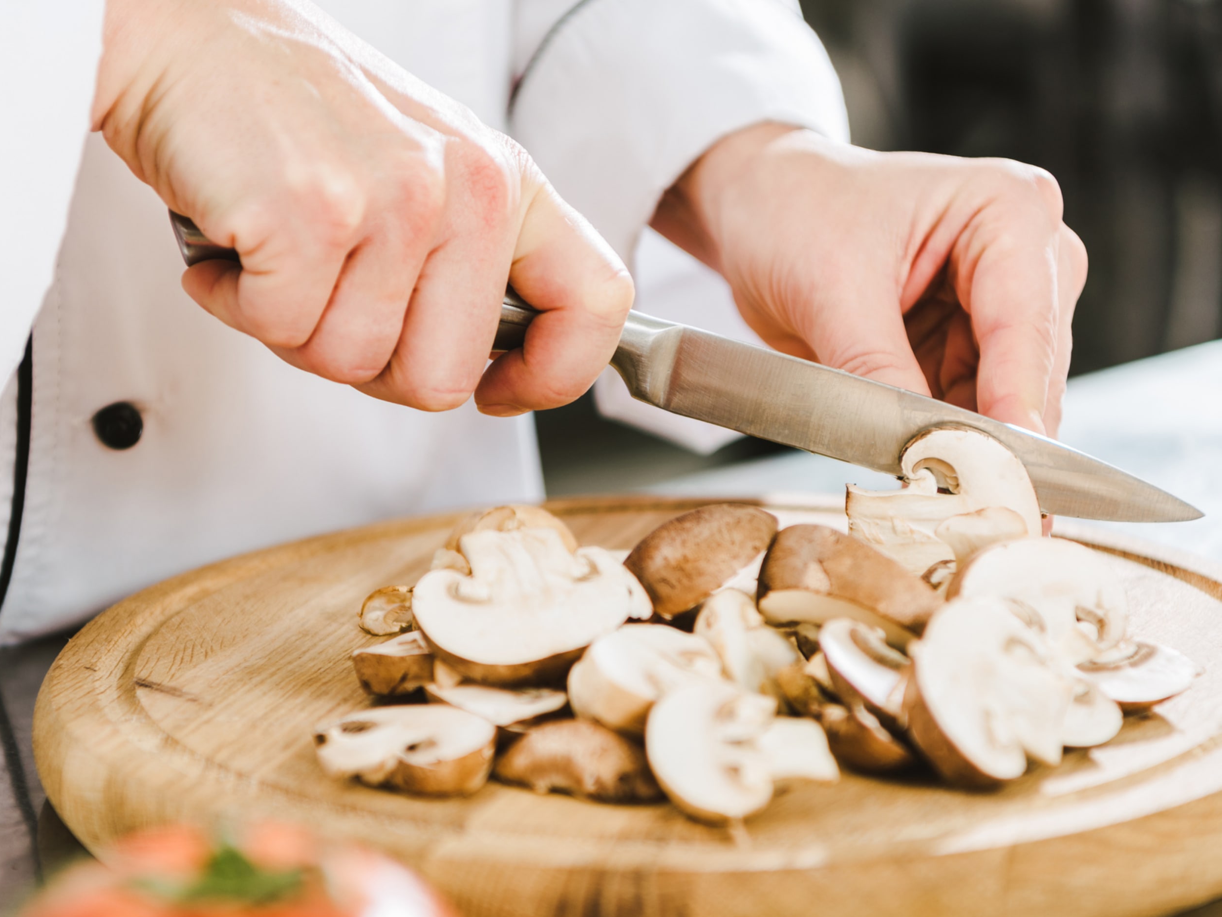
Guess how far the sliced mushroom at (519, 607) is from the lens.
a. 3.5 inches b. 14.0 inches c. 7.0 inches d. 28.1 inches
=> b.
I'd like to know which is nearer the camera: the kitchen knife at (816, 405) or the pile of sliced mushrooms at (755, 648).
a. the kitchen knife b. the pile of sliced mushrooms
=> b.
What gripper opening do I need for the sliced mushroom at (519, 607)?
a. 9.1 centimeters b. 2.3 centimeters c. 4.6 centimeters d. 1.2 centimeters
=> c.
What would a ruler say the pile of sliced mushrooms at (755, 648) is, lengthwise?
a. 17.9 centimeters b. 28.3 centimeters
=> a.
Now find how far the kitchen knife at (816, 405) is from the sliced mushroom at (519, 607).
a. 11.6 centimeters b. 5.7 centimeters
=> a.
